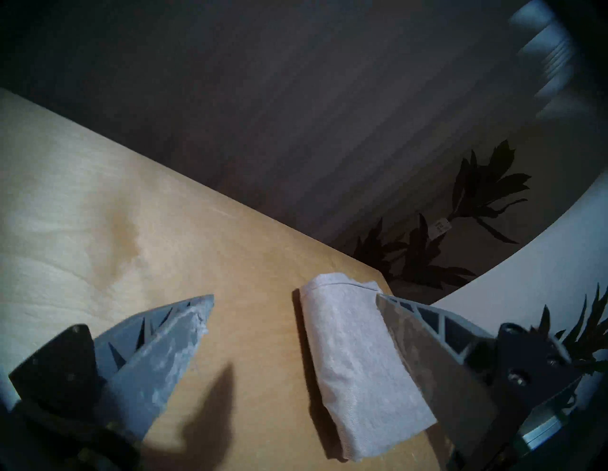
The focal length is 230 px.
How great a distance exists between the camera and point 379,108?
0.871 metres

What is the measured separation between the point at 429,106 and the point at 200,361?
1.173 meters

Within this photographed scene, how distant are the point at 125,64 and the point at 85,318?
0.774 metres

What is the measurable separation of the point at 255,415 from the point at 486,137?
5.230ft

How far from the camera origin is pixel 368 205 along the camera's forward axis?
4.256ft

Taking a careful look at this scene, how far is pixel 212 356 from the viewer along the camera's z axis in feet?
0.679

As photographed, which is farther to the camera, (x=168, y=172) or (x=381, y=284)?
(x=381, y=284)

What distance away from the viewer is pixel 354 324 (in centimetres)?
30.7

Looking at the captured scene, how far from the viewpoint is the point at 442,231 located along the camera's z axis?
117.1 cm

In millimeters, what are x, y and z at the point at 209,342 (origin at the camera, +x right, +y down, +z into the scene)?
(-86, 105, 214)

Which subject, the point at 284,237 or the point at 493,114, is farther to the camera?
the point at 493,114

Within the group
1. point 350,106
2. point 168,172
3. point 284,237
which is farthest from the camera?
point 350,106

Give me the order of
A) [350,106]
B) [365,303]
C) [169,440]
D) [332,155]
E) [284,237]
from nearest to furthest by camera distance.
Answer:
[169,440]
[365,303]
[284,237]
[350,106]
[332,155]

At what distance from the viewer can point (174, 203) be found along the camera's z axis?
0.287m

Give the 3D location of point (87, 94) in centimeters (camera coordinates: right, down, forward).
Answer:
(-66.3, -43.7, 55.9)

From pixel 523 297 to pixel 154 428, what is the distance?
1.005 m

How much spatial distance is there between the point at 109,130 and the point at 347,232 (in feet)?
4.144

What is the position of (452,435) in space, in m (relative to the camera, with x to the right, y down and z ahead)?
(0.046, 0.061, 0.054)

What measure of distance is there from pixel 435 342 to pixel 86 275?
23.8cm

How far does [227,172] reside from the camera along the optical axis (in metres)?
0.930

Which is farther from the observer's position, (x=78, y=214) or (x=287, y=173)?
(x=287, y=173)

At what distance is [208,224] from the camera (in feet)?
1.017

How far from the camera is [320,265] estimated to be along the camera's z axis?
1.604 ft
